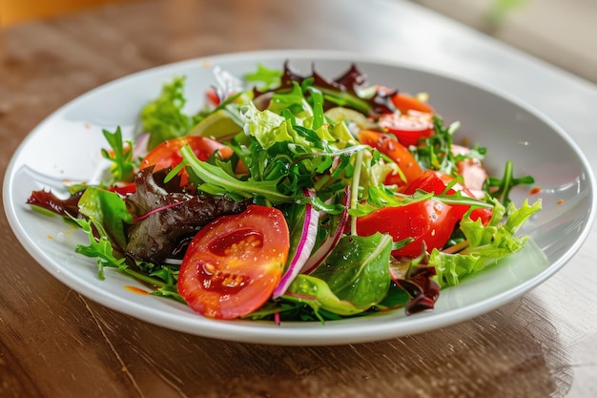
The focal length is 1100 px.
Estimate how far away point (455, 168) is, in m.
0.54
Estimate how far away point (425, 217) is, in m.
0.47
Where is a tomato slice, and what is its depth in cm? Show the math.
Position in the image: (235, 262)
Edges: (192, 307), (281, 213)
Size in pixels = sqrt((281 - 192)^2 + (307 - 213)^2) = 129 px
Real size: about 5.2 cm
Distance = focal length * real size / size in pixels = 1100 * 5.2 / 129 = 44.3 cm
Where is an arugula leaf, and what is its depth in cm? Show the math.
Position in the image: (229, 181)
Edges: (180, 153), (291, 200)
Size in pixels = sqrt((291 - 180)^2 + (200 - 153)^2) = 121 px
Real size: about 5.1 cm
Distance = focal length * real size / size in pixels = 1100 * 5.1 / 121 = 46.4 cm
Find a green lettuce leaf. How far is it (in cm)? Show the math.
Position in the image: (483, 242)
Edges: (438, 277), (540, 202)
Size in pixels = sqrt((540 - 438)^2 + (277 - 202)^2) = 127 px
Real size: about 5.3 cm
Distance = focal length * real size / size in pixels = 1100 * 5.3 / 127 = 45.9 cm
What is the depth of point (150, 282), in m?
0.46
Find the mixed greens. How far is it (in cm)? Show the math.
Position in the image: (295, 200)
Edges: (31, 193), (539, 204)
Size in pixels = sqrt((539 - 31)^2 + (204 - 193)^2) = 508 px
Real size: about 22.0 cm
Distance = focal length * real size / size in pixels = 1100 * 22.0 / 508 = 47.6 cm
